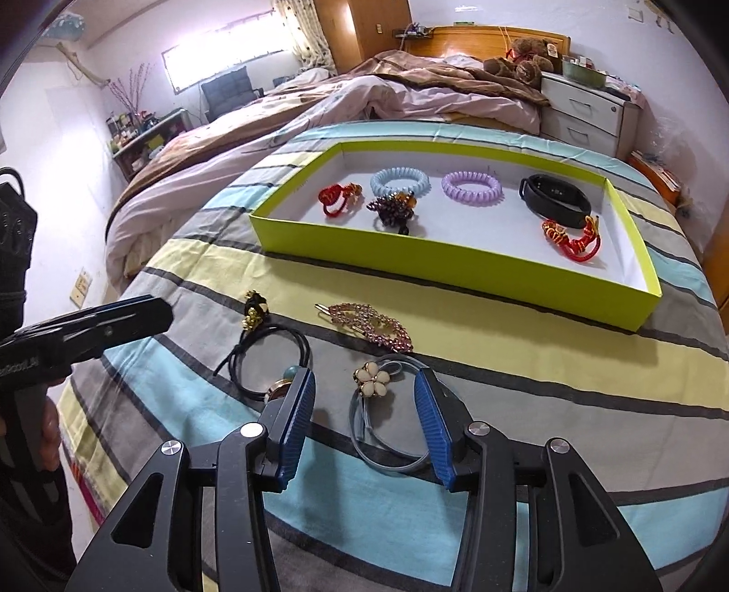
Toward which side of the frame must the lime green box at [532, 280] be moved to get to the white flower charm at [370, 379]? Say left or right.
left
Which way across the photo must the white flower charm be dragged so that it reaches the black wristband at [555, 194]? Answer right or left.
right
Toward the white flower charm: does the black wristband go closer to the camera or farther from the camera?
closer
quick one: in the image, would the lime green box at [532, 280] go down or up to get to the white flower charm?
down
